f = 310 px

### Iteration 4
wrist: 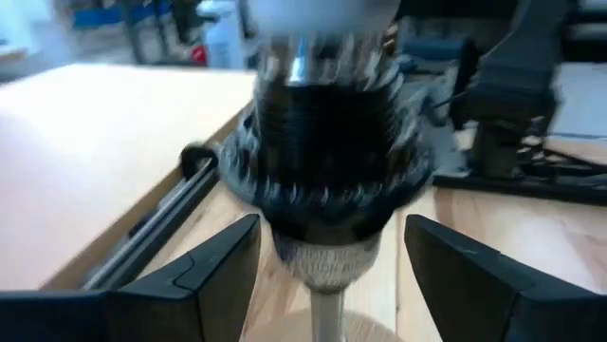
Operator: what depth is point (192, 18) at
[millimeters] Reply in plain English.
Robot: Measured from the camera, point (192, 18) is 2846mm away.
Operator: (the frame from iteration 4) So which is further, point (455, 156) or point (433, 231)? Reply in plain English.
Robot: Comparing point (433, 231) and point (455, 156), the more distant object is point (455, 156).

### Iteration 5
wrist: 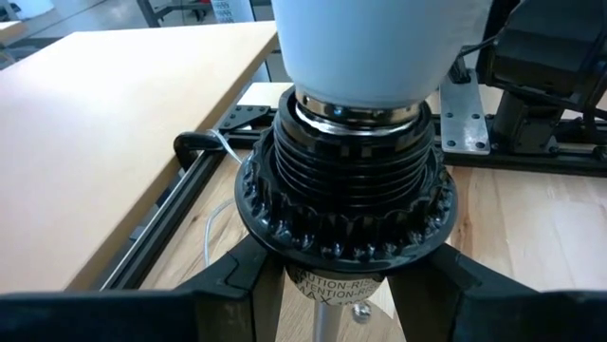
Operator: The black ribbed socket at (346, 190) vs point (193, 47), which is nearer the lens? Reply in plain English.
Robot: Comparing the black ribbed socket at (346, 190) and point (193, 47), the smaller distance from the camera belongs to the black ribbed socket at (346, 190).
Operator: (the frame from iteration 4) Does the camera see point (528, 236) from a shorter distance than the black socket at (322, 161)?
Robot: No.
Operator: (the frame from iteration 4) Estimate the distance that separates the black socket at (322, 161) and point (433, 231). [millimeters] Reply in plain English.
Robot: From the black socket at (322, 161) to point (433, 231) it is 42mm.
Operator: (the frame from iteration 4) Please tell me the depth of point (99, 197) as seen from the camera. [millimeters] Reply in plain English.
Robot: The depth of point (99, 197) is 401mm.
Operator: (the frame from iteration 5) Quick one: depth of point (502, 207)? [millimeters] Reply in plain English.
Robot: Point (502, 207) is at a depth of 307mm.
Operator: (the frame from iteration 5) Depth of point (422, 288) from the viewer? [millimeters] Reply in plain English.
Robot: The range from the camera to point (422, 288) is 71mm.
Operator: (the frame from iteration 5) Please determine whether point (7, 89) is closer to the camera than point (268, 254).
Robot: No.
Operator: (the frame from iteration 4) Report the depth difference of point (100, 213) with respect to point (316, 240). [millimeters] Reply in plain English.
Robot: Point (100, 213) is farther from the camera than point (316, 240) by 294mm.
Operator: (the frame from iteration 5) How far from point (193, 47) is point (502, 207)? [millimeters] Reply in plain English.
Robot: Point (502, 207) and point (193, 47) are 714mm apart.
